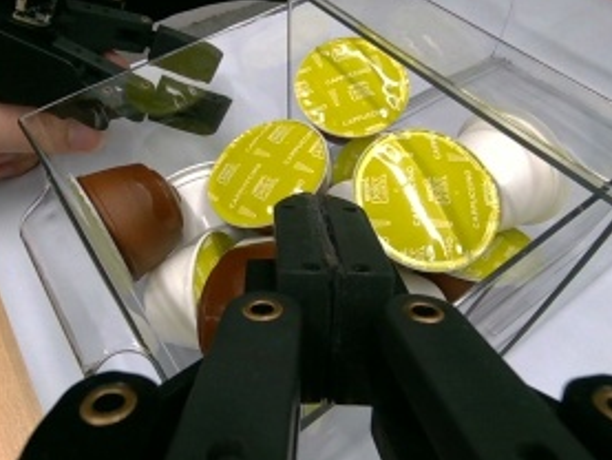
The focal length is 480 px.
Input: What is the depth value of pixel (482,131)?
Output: About 19.2 centimeters from the camera.
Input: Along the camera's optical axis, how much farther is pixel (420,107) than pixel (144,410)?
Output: About 16.6 centimeters further away.
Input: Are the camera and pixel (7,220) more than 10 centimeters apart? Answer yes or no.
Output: Yes
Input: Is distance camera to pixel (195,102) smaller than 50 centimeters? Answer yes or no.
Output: Yes
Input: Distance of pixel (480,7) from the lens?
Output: I'd estimate 30.1 centimeters.
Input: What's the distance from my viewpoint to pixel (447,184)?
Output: About 17.1 centimeters.
